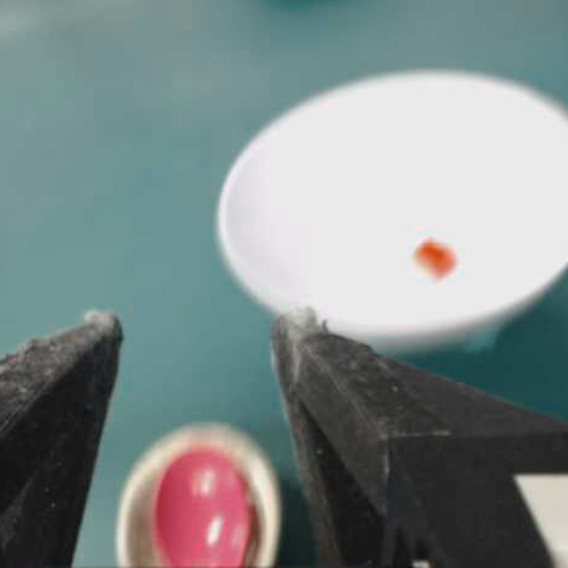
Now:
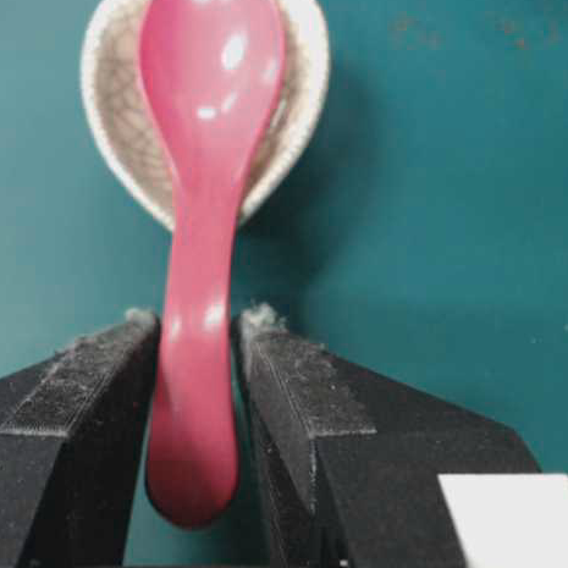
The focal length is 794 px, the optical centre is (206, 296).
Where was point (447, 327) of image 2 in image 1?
out of view
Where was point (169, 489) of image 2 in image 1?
out of view
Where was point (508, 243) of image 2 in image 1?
out of view
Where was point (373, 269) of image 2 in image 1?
out of view
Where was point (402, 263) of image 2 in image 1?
out of view
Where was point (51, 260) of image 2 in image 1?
out of view
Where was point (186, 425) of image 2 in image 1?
out of view
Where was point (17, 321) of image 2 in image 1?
out of view
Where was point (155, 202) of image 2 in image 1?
out of view
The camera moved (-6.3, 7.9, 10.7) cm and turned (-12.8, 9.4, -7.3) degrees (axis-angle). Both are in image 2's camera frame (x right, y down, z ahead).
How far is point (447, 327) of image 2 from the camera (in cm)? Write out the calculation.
Same point in image 1: out of view, so can't triangulate
Depth by eye ≈ 19.1 cm
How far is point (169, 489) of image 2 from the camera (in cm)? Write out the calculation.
Same point in image 1: out of view, so can't triangulate
Depth by eye ≈ 15.6 cm
